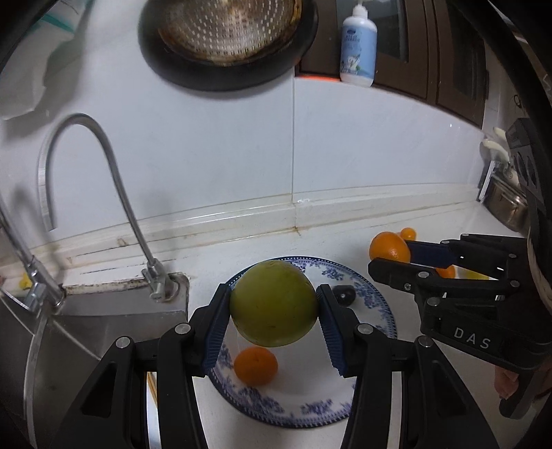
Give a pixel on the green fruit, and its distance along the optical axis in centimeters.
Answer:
(273, 304), 9.1 centimeters

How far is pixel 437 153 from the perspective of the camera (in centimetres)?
35.4

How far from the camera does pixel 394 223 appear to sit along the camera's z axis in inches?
15.02

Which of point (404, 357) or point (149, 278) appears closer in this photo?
point (404, 357)

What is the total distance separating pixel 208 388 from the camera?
0.537 ft

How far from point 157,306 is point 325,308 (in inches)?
10.32

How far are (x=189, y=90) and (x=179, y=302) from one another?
286 mm

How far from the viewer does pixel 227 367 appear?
17.7cm

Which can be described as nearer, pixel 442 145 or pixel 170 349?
pixel 170 349

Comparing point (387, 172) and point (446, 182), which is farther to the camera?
point (446, 182)

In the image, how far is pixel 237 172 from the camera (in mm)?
298

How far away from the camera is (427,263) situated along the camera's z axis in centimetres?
13.1

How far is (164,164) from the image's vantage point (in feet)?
0.852

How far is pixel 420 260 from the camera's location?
0.446 feet

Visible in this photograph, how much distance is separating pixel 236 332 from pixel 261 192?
0.210 m

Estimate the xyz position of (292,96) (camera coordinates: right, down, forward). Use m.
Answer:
(0.026, -0.188, 0.245)

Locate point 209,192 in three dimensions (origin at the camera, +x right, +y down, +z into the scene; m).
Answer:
(-0.097, -0.063, 0.307)

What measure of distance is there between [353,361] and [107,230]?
1.303ft
